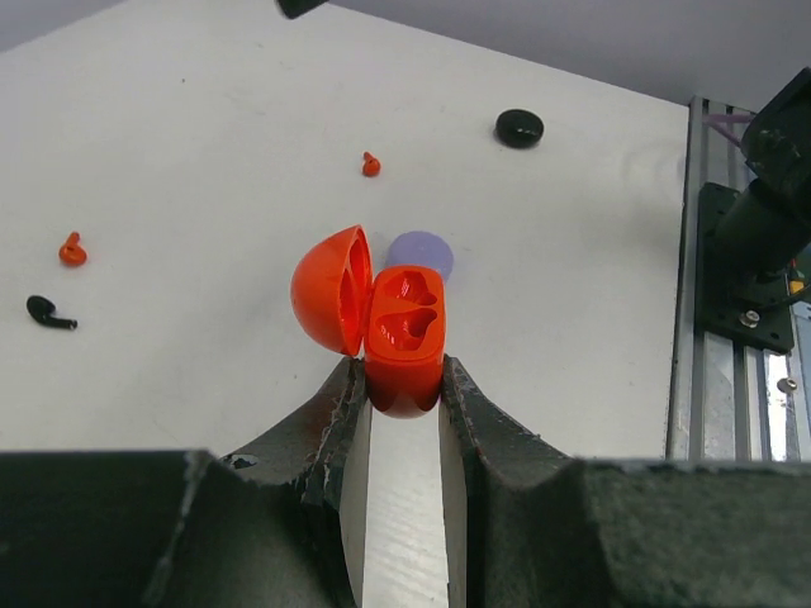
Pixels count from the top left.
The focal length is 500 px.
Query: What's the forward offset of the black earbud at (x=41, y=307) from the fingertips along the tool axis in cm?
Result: Roughly 11.6 centimetres ahead of the tips.
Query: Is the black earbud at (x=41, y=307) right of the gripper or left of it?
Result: I'd say left.
